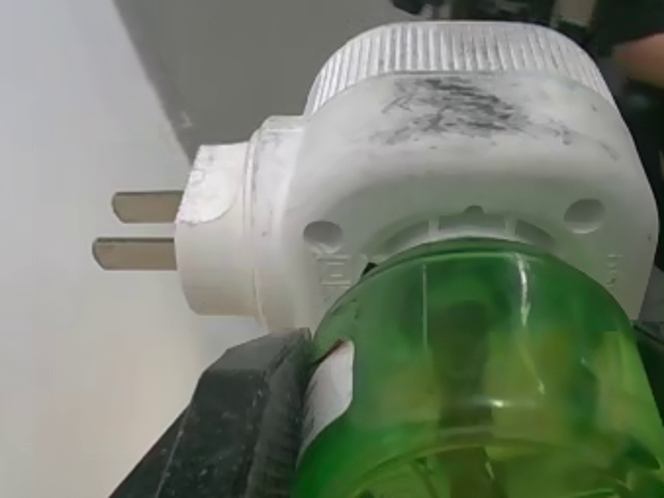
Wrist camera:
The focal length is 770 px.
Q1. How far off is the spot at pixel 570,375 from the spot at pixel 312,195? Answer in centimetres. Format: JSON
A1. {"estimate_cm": 4.1}

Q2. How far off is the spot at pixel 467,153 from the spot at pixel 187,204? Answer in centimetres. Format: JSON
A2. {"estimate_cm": 4.4}

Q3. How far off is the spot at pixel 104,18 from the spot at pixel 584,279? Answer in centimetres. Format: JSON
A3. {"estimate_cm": 69.1}

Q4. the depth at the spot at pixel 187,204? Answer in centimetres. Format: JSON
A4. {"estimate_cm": 11.7}

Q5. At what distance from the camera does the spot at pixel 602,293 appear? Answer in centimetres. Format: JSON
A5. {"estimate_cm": 8.4}

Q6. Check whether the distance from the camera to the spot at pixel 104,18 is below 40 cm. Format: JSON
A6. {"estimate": false}

